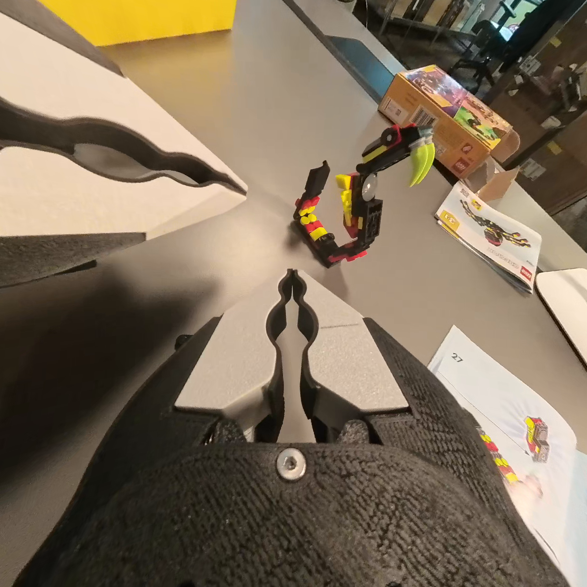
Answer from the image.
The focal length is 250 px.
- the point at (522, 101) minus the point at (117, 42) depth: 166 cm
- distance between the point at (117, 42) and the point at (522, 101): 282 cm
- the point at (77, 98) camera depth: 8 cm
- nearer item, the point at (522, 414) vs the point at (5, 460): the point at (5, 460)
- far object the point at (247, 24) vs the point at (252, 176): the point at (247, 24)
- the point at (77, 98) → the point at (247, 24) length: 40 cm
